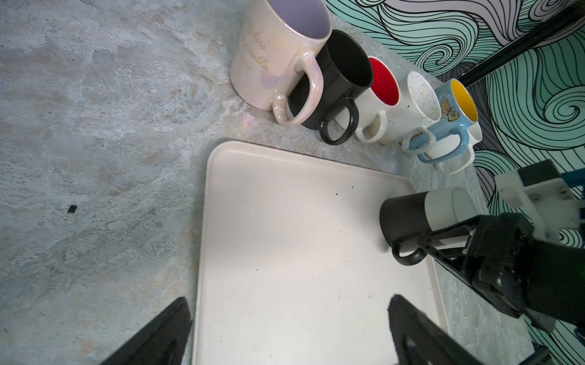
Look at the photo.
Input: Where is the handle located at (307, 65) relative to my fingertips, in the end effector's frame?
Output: right: 0.9 inches, up: 3.9 inches, forward: 7.1 inches
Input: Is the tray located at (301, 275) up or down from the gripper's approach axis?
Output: down
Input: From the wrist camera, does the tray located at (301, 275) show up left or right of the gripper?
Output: right
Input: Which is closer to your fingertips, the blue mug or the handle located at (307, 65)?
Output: the handle
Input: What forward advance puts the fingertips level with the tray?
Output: 4.6 inches
